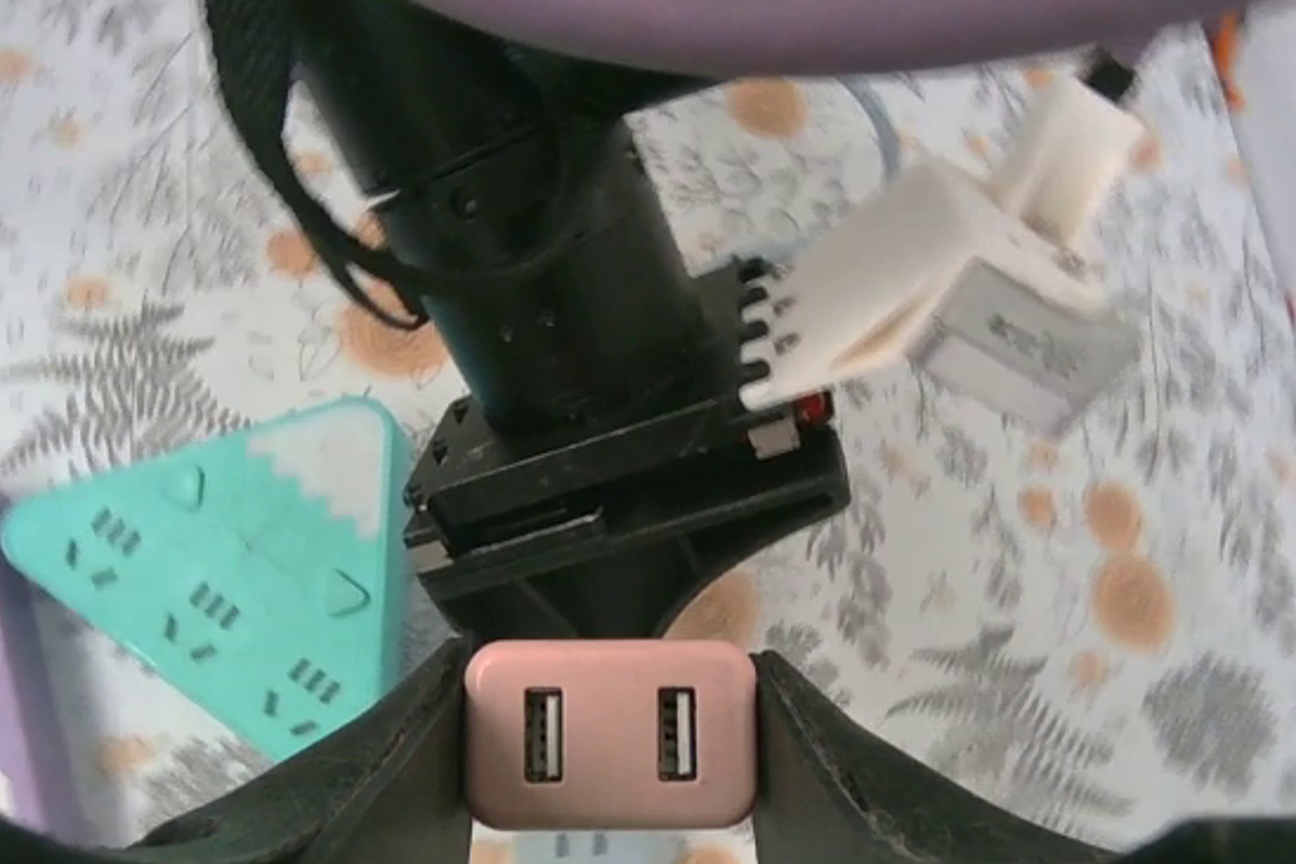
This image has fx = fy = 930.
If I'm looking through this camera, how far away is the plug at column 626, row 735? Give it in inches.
The depth at the plug at column 626, row 735 is 4.7 inches.

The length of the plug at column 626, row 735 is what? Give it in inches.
The actual length of the plug at column 626, row 735 is close to 1.5 inches.

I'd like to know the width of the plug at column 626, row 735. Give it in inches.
The estimated width of the plug at column 626, row 735 is 1.0 inches.

